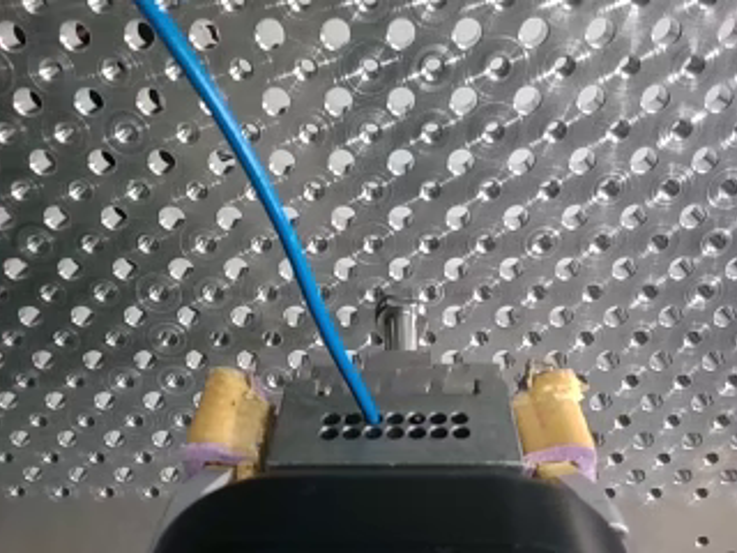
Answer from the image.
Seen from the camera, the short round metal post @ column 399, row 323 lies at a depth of 25.5 cm.
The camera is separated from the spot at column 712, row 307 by 25.8 cm.
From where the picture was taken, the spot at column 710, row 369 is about 27.2 cm away.
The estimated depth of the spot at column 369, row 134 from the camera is 23.2 cm.
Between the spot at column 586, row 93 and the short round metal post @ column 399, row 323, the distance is 10.1 cm.
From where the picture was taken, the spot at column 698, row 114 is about 22.6 cm away.
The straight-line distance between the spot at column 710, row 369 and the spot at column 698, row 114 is 10.5 cm.
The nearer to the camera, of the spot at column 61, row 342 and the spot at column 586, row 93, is the spot at column 586, row 93.
